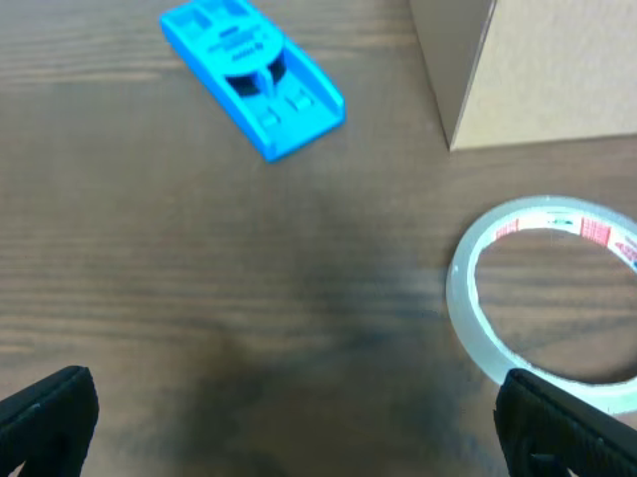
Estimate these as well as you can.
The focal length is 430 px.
Query: So how far away from us is the tape roll at (x=573, y=216) in this picture? A rough figure will do.
Result: 192mm
Query: Left/right offset of the tape roll at (x=573, y=216) with respect to the end effector? A rough figure will do.
Result: Right: 127mm
